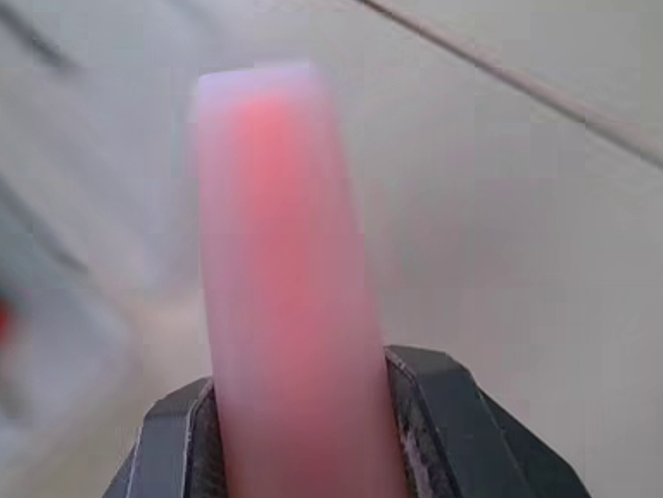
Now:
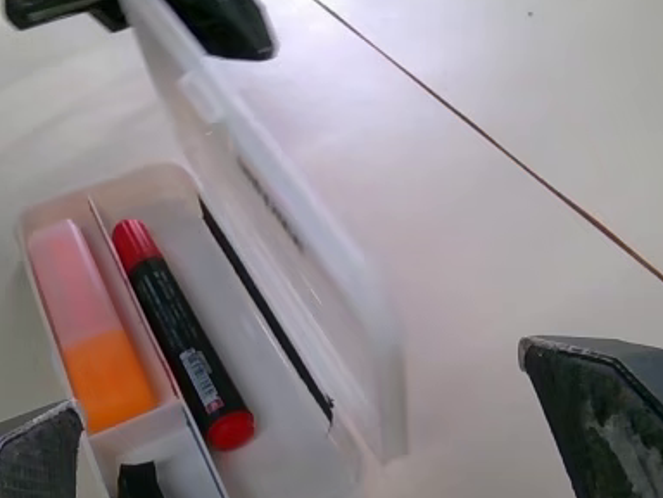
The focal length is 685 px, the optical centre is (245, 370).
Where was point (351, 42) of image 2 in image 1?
out of view
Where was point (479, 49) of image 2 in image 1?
out of view
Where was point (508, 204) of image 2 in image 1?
out of view
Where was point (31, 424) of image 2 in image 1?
on the gripper
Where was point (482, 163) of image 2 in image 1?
out of view
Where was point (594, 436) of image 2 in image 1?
on the gripper
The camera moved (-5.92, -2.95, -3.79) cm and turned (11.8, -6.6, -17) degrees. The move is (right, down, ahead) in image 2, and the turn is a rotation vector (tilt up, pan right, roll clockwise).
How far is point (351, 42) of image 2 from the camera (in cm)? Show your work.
Same point in image 1: out of view, so can't triangulate
Estimated depth ≈ 41.5 cm
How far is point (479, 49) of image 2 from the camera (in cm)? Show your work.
Same point in image 1: out of view, so can't triangulate
Estimated depth ≈ 40.8 cm
